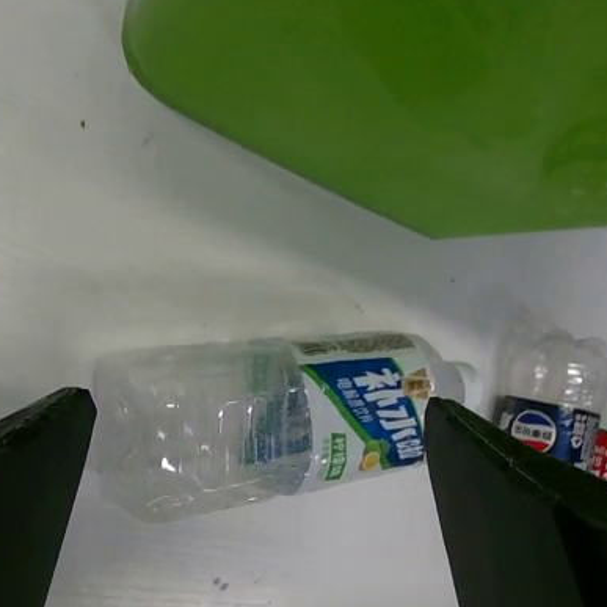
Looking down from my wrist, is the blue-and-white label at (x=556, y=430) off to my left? no
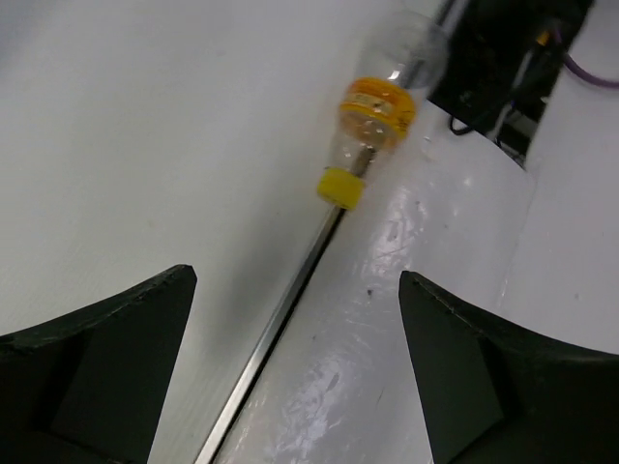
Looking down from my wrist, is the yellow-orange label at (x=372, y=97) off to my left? no
